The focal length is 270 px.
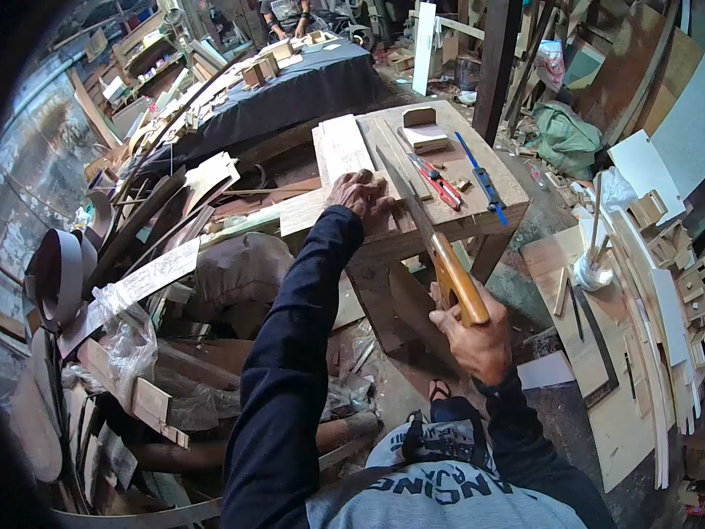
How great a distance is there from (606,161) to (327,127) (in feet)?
6.926

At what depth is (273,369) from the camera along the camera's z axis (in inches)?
10.72

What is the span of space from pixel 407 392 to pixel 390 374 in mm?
127

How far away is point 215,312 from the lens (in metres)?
1.199

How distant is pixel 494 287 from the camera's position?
131.0 cm

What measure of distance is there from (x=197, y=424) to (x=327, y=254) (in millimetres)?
706

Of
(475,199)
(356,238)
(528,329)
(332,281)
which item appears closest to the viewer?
(332,281)

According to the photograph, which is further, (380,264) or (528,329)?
(528,329)

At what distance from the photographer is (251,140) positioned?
169.7 cm

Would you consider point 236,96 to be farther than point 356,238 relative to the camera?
Yes

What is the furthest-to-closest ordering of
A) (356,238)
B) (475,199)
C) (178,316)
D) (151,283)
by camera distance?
1. (178,316)
2. (151,283)
3. (475,199)
4. (356,238)

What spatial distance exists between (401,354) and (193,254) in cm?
102.5

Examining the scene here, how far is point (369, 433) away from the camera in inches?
42.51

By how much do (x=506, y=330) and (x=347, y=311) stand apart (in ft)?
3.905

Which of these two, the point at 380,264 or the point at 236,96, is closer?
the point at 380,264

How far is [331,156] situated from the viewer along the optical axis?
575 millimetres

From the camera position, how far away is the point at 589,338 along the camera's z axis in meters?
0.378

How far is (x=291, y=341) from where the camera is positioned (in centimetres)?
30.4

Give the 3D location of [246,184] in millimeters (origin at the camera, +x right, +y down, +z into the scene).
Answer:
(-802, -587, 1850)

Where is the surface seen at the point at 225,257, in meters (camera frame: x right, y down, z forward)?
(-0.607, -0.035, 1.193)

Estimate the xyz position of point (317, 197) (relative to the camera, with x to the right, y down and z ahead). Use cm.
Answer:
(-6.9, -12.7, 50.3)

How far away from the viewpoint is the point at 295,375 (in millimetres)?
275

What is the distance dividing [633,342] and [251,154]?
2281 mm
